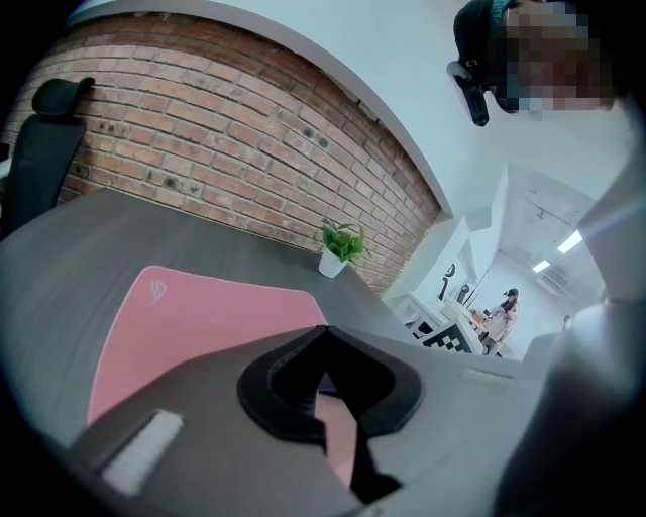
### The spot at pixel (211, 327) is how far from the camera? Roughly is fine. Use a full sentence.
Measured from the camera, the spot at pixel (211, 327) is 20 cm away.

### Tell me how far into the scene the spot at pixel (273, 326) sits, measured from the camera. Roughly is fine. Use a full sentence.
From where the picture was taken, the spot at pixel (273, 326) is about 27 cm away.

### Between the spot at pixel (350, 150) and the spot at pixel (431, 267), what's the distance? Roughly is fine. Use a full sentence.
The distance of the spot at pixel (350, 150) from the spot at pixel (431, 267) is about 100 cm.

